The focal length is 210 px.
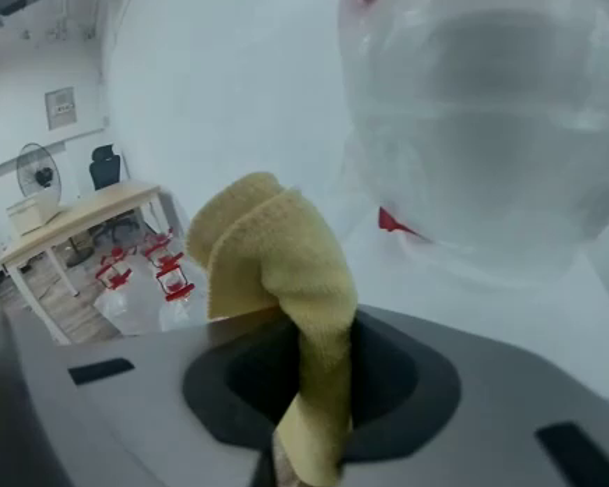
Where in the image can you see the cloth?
[280,264]

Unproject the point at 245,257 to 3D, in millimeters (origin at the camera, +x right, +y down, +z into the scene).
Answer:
(-25, 6, 89)

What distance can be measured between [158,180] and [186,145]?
709 mm

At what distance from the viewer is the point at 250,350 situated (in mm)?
73

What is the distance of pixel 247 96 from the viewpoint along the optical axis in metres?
0.438

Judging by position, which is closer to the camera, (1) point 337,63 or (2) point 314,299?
(2) point 314,299

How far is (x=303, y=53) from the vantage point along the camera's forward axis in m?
0.292

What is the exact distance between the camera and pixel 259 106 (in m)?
0.429

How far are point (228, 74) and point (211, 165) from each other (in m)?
0.320

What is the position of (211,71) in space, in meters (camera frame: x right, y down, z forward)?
(-0.293, -0.490, 0.479)

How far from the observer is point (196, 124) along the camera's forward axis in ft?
2.121

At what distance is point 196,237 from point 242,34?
1.858ft

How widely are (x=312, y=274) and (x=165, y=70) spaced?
1.116 meters

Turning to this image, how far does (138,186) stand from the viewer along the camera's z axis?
1.211 meters

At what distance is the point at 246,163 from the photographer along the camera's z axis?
554 mm

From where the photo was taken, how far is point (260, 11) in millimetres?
295

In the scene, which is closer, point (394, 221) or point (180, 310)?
point (394, 221)

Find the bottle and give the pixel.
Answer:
(492, 60)
